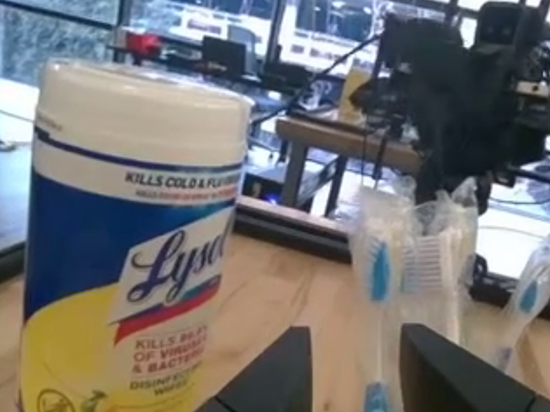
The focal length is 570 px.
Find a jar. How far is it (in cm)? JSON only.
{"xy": [123, 260], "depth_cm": 27.2}
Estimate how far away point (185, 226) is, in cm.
27.8
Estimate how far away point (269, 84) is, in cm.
401.9
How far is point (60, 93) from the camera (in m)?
0.26
